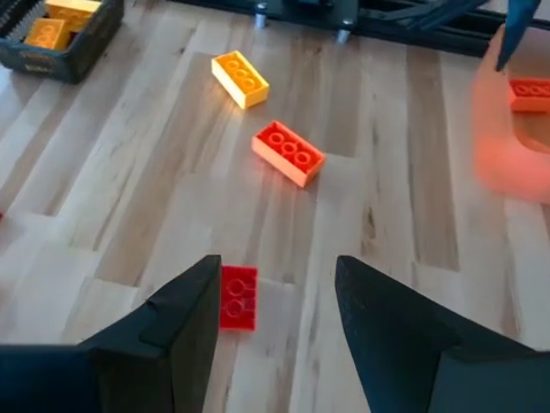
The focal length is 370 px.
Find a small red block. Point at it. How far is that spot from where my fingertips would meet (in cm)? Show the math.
Where the fingertips would meet: at (285, 275), depth: about 11.0 cm
Small red block: at (238, 297), depth: about 28.0 cm
Forward = object depth - fingertip depth = 28.0 - 11.0 = 17.0 cm
Right of the fingertips: about -2.0 cm
Down from the fingertips: about 4.7 cm
Distance = sqrt(forward^2 + right^2 + down^2) = sqrt(17.0^2 + (-2.0)^2 + 4.7^2) = 17.8 cm
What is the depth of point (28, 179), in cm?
34.4
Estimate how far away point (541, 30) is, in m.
0.403
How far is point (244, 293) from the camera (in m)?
0.282
